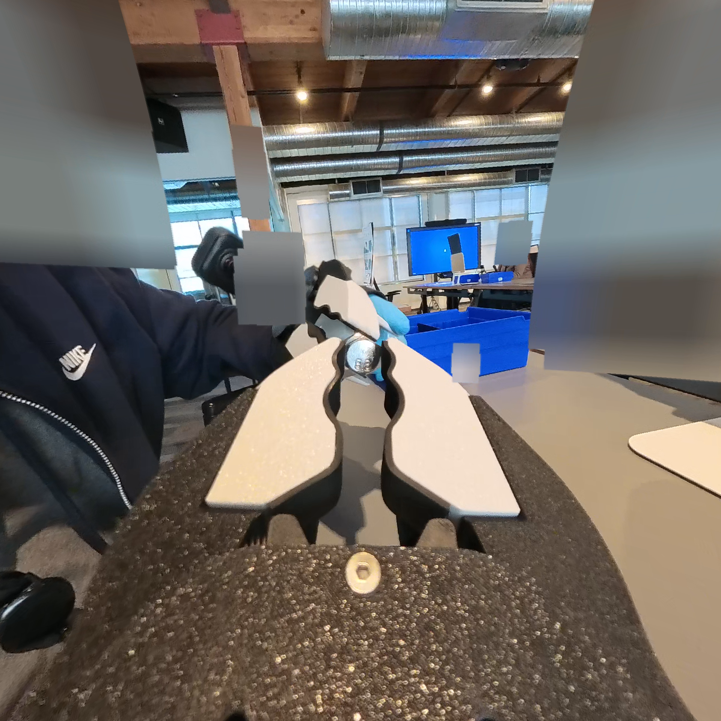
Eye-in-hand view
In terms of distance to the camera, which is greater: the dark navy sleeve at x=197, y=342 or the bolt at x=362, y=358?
The dark navy sleeve.
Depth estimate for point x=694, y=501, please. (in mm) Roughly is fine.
Roughly 239mm.
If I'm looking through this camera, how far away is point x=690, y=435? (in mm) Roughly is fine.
Roughly 314mm.
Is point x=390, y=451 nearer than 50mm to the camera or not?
No.
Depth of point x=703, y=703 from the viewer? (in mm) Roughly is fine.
Roughly 134mm.
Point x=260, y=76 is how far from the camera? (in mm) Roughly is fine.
Roughly 3175mm.
